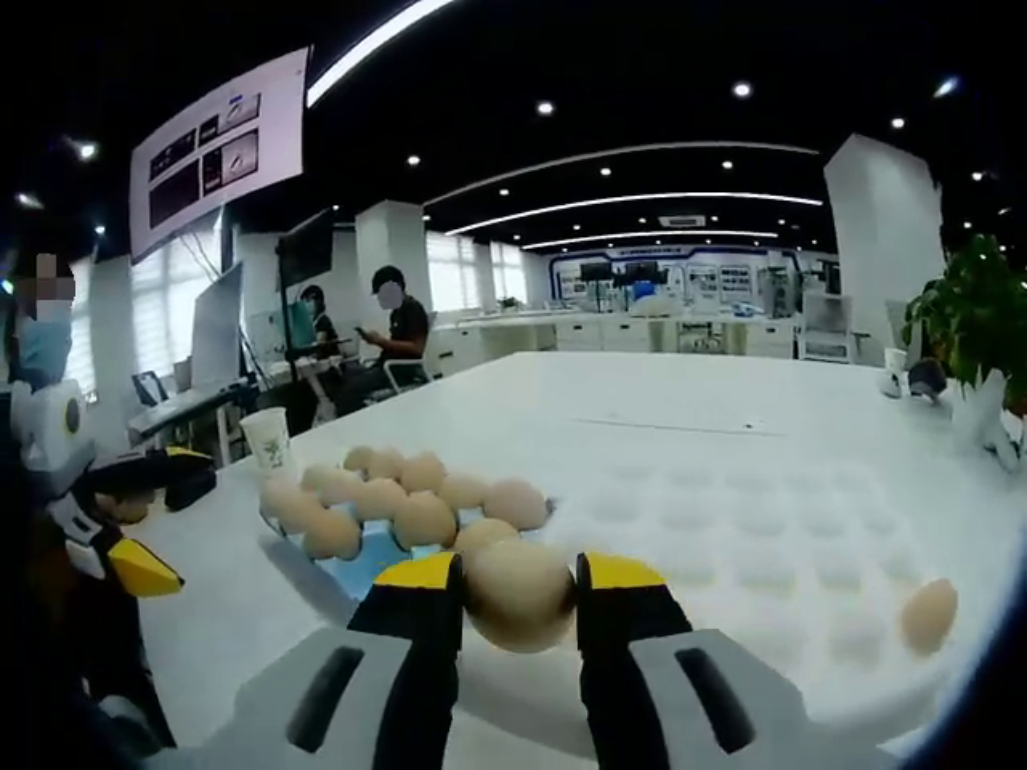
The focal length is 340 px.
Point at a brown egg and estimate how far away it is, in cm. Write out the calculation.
Location: (461, 490)
Opposite edges: (438, 491), (487, 491)
Size in pixels = 487 − 438 = 49 px
Real size ≈ 3.6 cm
Distance = focal length × real size ÷ size in pixels = 340 × 3.6 ÷ 49 = 25.0 cm
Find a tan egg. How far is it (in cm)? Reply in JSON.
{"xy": [519, 581], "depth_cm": 9.2}
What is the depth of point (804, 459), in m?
0.277
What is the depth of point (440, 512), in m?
0.198
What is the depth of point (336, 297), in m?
4.532
